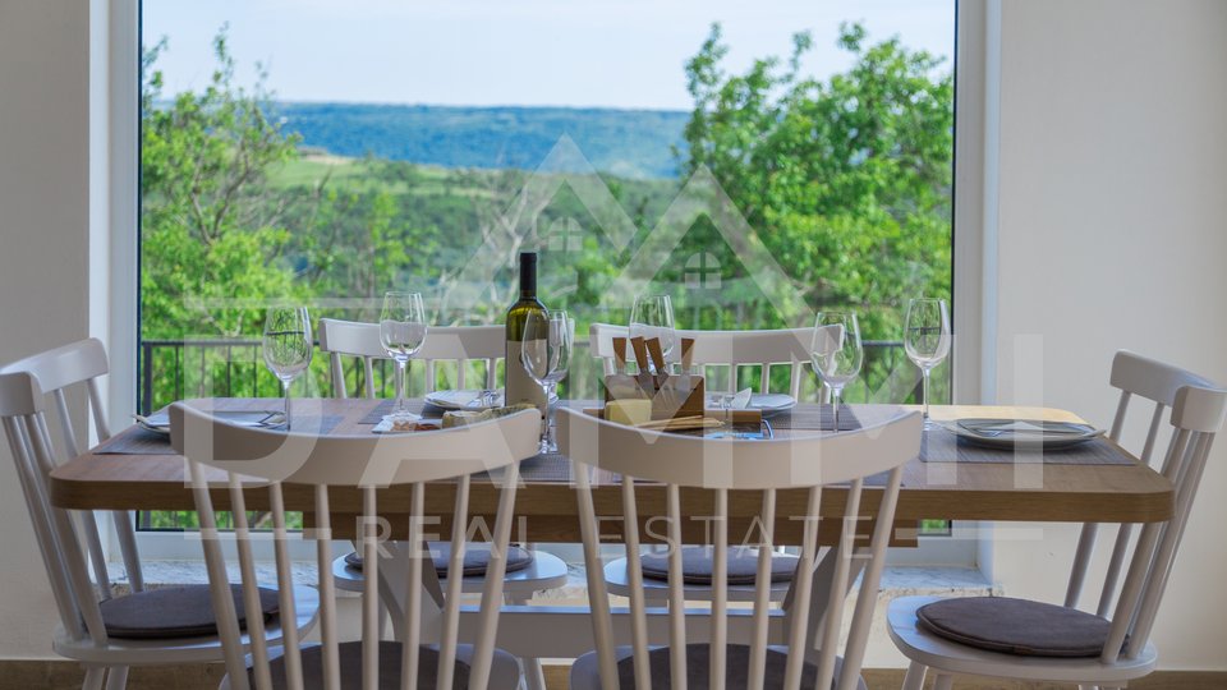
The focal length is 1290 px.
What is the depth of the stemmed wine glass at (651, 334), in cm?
237.7
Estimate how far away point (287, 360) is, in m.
2.21
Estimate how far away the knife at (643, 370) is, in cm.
221.3
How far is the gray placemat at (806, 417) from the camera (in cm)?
242.8
